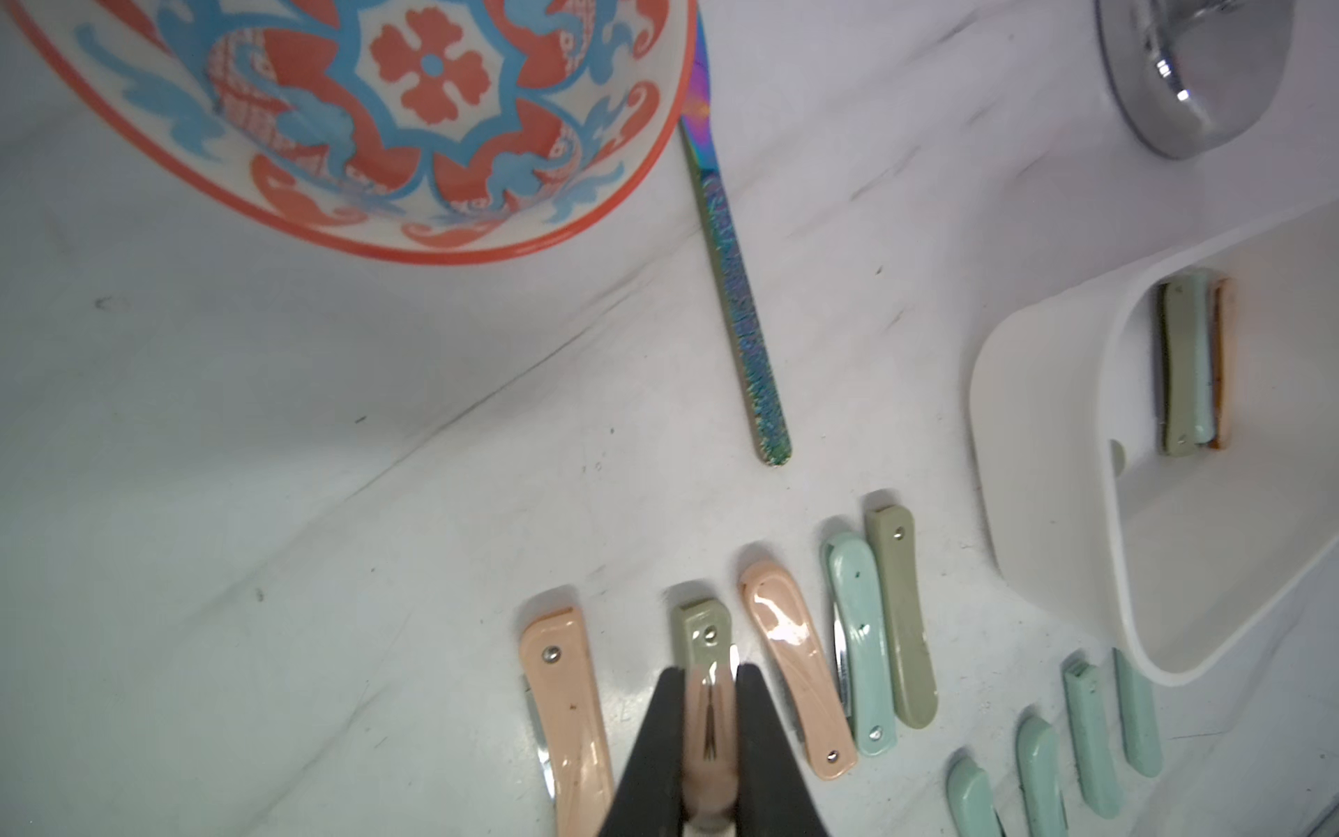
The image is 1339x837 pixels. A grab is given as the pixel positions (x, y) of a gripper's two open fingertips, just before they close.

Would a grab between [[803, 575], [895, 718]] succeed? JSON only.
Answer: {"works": false, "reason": "too_narrow"}

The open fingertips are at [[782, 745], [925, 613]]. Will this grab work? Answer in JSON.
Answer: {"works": true}

